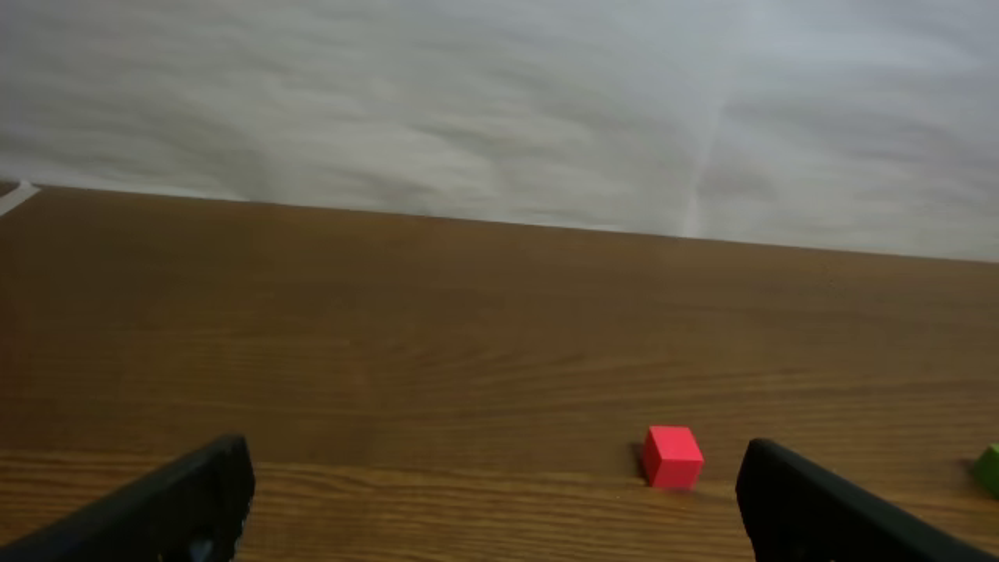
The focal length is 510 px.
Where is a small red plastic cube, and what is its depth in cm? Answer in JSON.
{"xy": [671, 455], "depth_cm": 30.2}
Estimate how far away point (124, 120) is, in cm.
59.1
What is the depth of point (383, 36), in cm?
54.8
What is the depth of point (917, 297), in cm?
56.8
